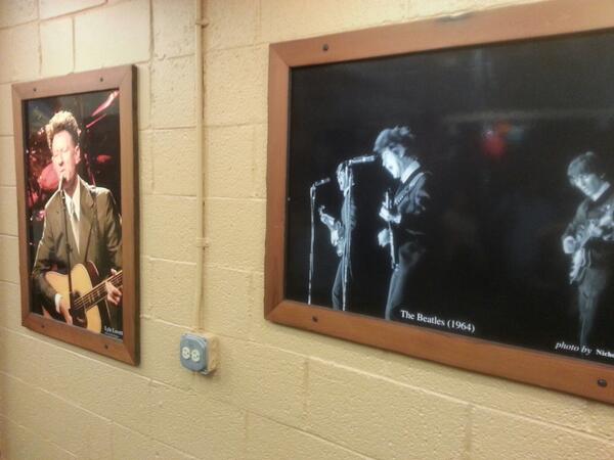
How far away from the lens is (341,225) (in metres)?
1.09

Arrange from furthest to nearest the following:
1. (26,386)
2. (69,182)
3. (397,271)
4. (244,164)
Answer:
(26,386) > (69,182) > (244,164) > (397,271)

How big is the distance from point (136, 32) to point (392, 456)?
4.81 feet

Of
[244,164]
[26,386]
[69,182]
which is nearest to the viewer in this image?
[244,164]

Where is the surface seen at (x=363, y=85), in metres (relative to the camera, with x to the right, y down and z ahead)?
(0.13, -0.34, 1.03)

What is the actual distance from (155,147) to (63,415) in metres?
1.17

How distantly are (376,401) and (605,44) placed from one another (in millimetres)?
894

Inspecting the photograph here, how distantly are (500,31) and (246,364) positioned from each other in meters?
1.06

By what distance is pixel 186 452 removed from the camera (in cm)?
141

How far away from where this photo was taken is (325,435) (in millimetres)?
1156

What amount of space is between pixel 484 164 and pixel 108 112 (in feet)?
3.96

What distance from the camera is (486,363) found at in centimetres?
92

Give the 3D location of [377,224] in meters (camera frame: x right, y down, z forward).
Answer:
(0.17, -0.01, 1.04)

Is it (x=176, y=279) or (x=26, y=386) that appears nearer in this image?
(x=176, y=279)

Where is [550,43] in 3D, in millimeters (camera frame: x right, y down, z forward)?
(463, -355, 831)

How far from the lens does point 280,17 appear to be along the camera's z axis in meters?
1.16

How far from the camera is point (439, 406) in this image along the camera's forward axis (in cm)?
100

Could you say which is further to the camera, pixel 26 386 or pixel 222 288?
pixel 26 386

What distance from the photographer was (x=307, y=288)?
1152mm

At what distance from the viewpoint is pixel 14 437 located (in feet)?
6.46

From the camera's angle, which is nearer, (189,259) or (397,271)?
(397,271)

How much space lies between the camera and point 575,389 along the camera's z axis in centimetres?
84

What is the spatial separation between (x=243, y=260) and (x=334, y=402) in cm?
46
